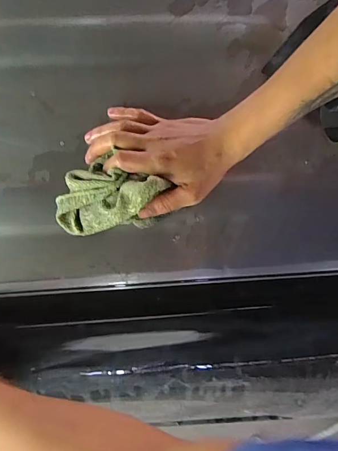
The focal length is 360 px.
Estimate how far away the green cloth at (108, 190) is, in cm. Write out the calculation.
Edges: (65, 183), (172, 183)
Physical span ≈ 11.3 cm
Apparent span = 172 - 65 = 107 px
Depth = focal length × physical span / apparent span = 360 × 11.3 / 107 = 38.0 cm
